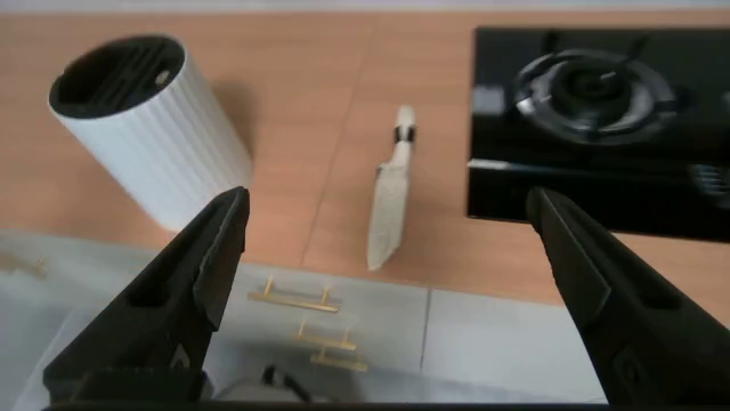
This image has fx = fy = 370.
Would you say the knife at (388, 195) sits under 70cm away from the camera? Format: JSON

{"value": true}

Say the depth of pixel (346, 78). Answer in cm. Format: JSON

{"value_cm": 57.1}

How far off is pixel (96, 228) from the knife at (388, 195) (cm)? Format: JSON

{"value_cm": 39.0}

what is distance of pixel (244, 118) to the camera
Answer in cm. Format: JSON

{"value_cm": 55.4}

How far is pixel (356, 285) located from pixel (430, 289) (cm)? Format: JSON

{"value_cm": 8.8}

